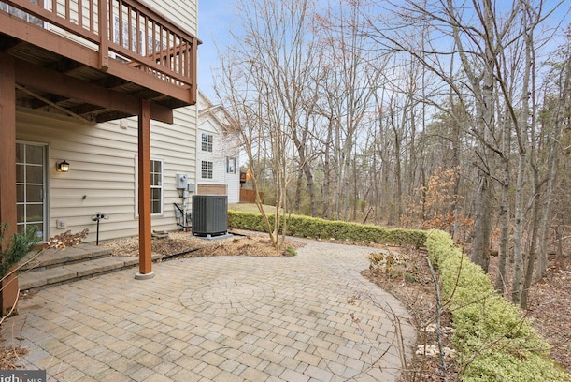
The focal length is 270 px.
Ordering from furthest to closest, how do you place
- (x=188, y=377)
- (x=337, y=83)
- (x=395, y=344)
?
(x=337, y=83) → (x=395, y=344) → (x=188, y=377)

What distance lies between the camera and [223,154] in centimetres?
1620

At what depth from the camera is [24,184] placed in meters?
4.78

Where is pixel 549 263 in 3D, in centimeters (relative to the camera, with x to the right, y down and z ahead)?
(795, 218, 833)

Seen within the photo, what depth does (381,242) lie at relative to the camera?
8.56 m

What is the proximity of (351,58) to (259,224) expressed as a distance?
22.7 feet

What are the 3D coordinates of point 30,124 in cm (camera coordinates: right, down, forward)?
(-456, -118, 478)

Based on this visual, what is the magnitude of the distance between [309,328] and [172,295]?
6.31ft

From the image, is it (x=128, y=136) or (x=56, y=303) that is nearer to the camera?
(x=56, y=303)

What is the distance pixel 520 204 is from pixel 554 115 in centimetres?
251

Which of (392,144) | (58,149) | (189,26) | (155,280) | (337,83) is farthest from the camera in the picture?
(392,144)

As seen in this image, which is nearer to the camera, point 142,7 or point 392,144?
point 142,7

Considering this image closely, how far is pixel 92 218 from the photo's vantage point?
5.76 meters

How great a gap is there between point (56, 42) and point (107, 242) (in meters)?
4.47

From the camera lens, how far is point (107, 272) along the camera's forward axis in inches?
176

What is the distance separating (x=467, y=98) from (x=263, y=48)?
8547 millimetres

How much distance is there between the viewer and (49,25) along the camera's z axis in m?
4.96

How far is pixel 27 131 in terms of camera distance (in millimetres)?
4754

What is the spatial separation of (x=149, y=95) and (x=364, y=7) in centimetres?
334

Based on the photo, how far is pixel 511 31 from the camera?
410cm

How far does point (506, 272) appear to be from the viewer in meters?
4.47

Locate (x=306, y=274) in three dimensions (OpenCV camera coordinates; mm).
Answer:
(386, 1508, 4912)
